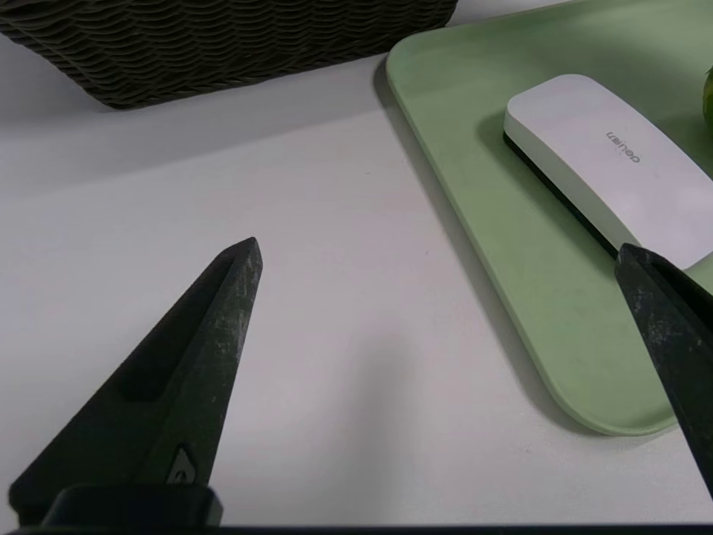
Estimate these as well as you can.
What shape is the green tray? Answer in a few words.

Rectangular with rounded corners

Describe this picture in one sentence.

Two dark gripper fingers reach over a white surface, with a green tray holding a white-topped eraser-like object on the right and part of a dark woven basket at the top left.

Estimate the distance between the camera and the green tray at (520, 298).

22.9 cm

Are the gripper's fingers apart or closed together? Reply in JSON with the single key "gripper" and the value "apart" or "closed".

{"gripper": "apart"}

